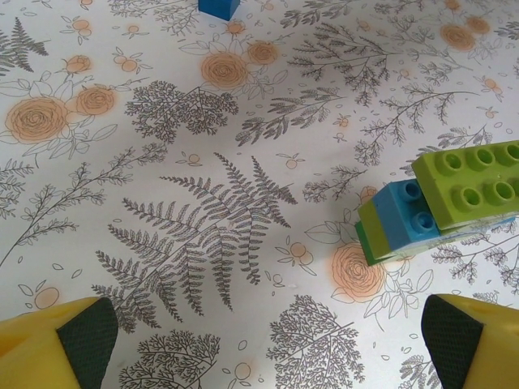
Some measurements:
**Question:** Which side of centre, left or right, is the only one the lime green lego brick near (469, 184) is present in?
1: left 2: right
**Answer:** 2

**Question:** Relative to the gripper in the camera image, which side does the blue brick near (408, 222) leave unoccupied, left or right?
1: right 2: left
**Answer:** 2

